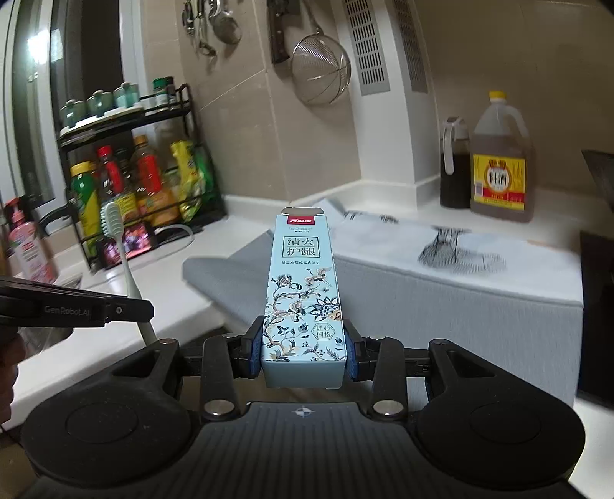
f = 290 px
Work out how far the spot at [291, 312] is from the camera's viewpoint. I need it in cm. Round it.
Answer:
13
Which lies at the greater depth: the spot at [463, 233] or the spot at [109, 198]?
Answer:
spot at [109, 198]
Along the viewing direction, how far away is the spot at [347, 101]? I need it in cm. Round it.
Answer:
60
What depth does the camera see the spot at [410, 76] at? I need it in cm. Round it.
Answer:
50
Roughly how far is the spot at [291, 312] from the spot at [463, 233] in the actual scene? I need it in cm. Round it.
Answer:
37
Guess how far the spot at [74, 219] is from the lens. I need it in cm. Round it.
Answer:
55
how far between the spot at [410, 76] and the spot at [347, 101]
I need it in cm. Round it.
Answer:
16
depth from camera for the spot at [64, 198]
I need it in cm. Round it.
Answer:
68
